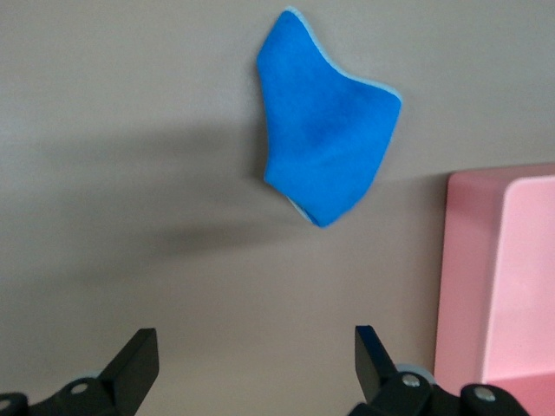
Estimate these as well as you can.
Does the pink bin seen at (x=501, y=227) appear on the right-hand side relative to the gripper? yep
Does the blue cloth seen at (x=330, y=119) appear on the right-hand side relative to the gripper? yep
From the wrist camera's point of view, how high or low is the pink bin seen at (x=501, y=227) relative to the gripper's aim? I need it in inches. 1.1 up
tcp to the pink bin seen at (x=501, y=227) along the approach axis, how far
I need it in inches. 5.3
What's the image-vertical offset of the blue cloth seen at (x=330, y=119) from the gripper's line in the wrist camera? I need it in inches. 4.9 up
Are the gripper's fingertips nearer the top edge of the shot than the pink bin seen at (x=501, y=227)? nope
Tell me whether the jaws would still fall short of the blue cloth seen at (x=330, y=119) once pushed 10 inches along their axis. nope
